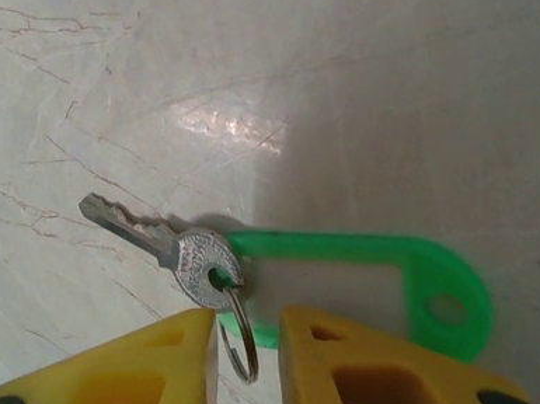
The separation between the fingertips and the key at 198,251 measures 17 millimeters.
